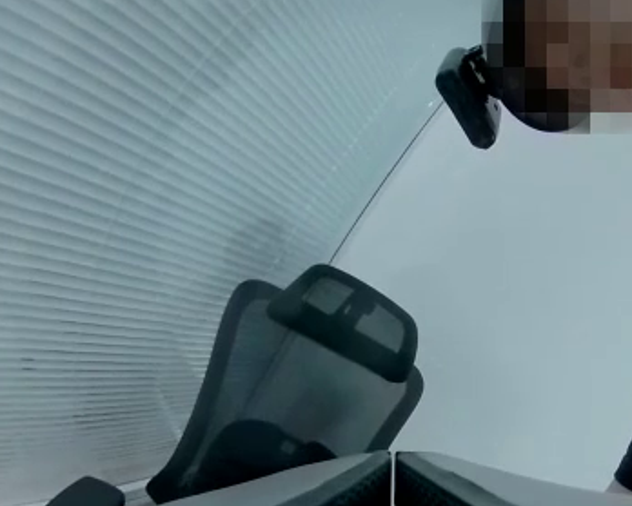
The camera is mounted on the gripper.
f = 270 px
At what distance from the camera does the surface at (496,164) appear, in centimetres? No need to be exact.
74 cm
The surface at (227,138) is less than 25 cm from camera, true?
no
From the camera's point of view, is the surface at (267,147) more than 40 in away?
no
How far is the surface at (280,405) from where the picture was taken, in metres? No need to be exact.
0.55 m
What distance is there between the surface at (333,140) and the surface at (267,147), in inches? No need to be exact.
7 in
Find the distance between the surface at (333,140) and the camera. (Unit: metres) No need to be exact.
0.66 m
